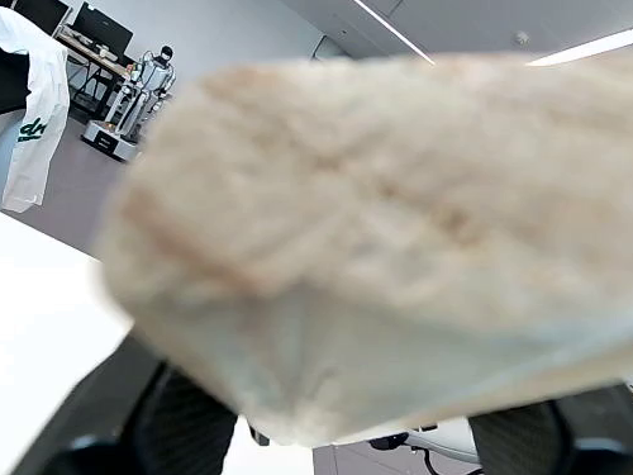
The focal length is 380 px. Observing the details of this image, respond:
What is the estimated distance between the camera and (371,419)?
6.2 cm

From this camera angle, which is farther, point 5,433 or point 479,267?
point 5,433

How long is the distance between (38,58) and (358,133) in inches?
68.53

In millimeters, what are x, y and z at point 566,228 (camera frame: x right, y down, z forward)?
(33, -1, 48)

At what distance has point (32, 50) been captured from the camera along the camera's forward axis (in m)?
1.403

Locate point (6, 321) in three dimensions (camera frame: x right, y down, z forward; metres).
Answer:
(-0.355, 0.097, 0.468)

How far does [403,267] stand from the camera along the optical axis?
0.161ft

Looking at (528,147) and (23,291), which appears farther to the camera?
(23,291)

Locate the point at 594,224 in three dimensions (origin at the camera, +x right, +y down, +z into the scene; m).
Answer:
(0.036, -0.002, 0.047)

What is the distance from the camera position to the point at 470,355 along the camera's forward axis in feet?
0.164

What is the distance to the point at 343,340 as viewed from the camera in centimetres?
5.3

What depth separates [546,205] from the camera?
1.92 inches

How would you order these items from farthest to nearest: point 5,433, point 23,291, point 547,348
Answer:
point 23,291, point 5,433, point 547,348

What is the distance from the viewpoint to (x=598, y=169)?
49mm

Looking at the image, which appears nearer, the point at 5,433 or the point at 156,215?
the point at 156,215

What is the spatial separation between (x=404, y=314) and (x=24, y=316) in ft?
1.899

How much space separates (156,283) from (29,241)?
712mm

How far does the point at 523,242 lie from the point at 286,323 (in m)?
0.034

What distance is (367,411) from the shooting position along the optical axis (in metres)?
0.060

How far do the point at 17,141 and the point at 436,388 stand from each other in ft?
5.533

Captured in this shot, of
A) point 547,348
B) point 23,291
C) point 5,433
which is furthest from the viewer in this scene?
point 23,291

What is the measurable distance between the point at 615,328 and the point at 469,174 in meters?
0.027

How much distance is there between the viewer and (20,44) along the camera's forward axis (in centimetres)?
140.6
